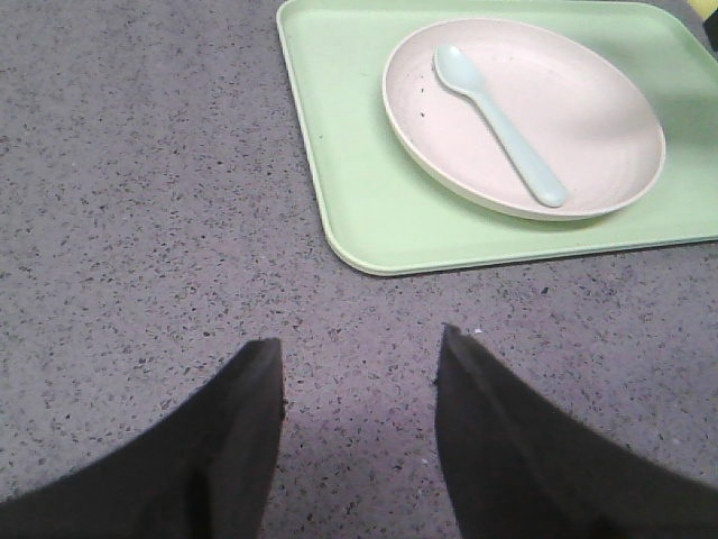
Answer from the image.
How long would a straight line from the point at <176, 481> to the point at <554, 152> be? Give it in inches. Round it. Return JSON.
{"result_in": 15}
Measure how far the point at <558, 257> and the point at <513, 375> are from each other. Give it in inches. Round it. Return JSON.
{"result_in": 10}
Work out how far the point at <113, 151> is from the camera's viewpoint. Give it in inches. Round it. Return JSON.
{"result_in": 13}
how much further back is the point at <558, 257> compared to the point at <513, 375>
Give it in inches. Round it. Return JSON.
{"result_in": 10}
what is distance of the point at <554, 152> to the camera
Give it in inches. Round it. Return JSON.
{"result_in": 15}
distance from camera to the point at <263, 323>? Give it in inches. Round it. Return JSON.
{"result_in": 11}
